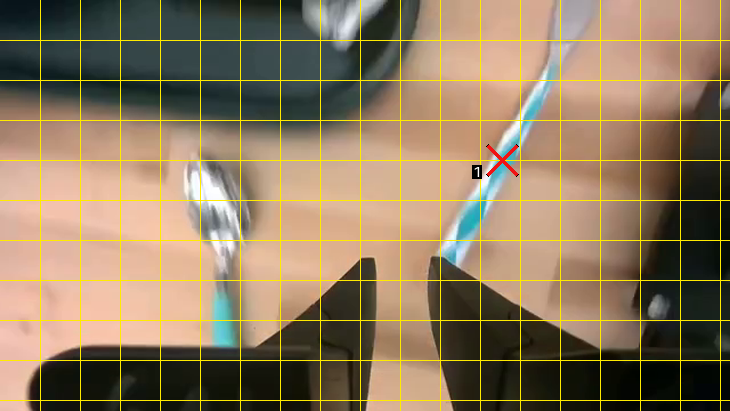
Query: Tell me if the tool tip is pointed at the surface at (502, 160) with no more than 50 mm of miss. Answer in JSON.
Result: {"estimate": false}
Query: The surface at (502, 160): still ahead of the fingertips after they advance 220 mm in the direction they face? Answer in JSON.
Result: {"estimate": false}
